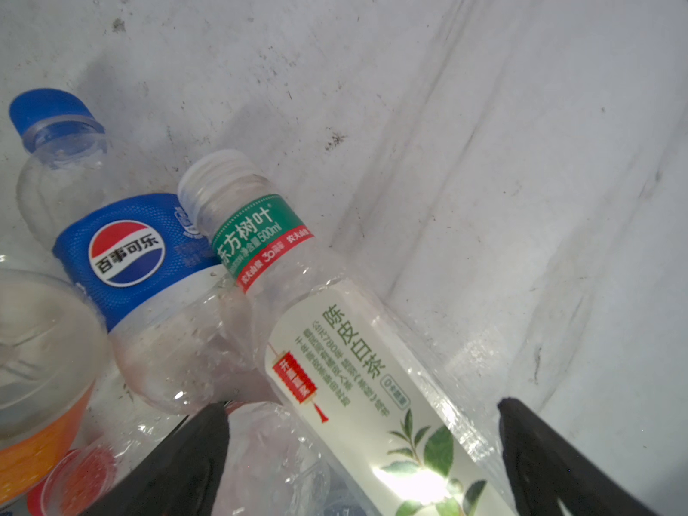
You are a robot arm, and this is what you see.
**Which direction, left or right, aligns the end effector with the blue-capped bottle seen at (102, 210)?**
Left.

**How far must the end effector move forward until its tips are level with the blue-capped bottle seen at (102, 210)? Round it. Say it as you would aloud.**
Two inches.

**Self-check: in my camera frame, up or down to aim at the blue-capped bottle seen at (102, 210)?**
Up.

